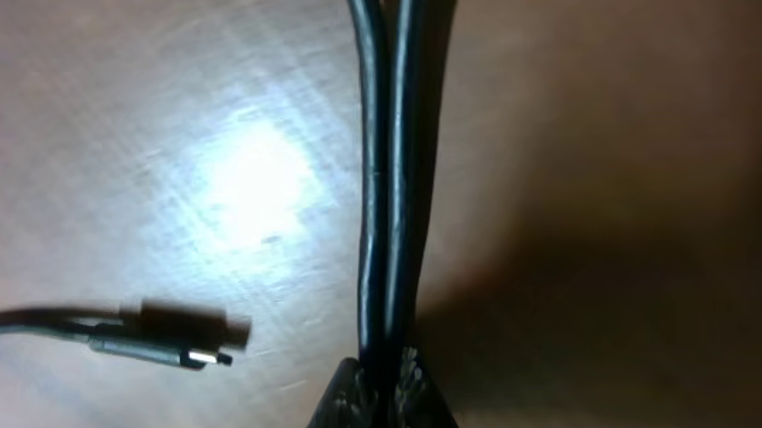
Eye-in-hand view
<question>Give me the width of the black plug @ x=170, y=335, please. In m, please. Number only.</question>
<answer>0.014</answer>
